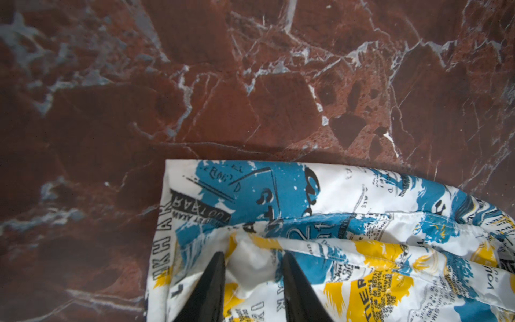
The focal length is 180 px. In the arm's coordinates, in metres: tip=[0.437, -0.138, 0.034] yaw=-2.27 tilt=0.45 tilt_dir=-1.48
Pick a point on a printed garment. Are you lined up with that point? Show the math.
Printed garment: pixel (401, 248)
Spot straight below the gripper: (254, 264)
Gap right in the picture ≈ 0.131 m
Gap up in the picture ≈ -0.026 m (as if seen from straight overhead; perspective puts the point's pixel above the landing spot)
Picture right, in the arm's axes = (cos(yaw), sin(yaw)) = (cos(-2.27), sin(-2.27)) = (-0.644, -0.765)
Picture up, in the arm's axes = (-sin(yaw), cos(yaw)) = (0.765, -0.644)
Move = gap right × picture right + gap up × picture up = 0.131 × (-0.644, -0.765) + (-0.026) × (0.765, -0.644) = (-0.104, -0.083) m
Target = tip + move = (0.437, -0.138) + (-0.104, -0.083) = (0.333, -0.221) m
Distance to move = √((-0.104)² + (-0.083)²) = 0.133 m
Lined up (within 0.02 m)? 0.133 ≥ 0.02, so no
